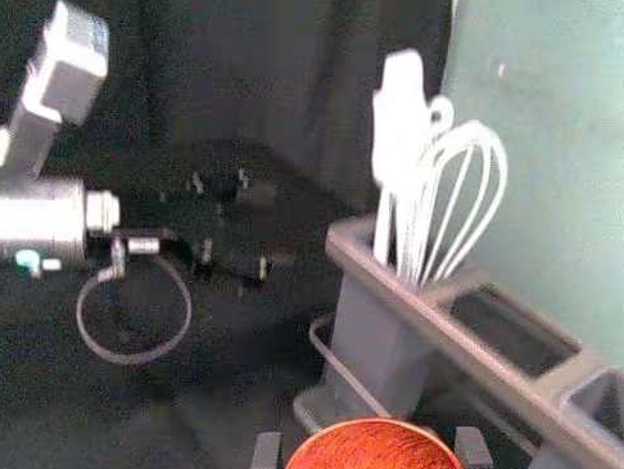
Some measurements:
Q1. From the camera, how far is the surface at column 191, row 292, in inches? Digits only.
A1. 19.6

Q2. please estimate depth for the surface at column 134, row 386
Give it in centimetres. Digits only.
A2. 38.9

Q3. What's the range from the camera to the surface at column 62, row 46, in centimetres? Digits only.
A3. 25.2

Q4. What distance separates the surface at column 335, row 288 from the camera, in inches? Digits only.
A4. 21.4

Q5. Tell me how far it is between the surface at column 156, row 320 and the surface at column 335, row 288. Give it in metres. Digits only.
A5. 0.188

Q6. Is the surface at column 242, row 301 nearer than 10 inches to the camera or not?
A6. No

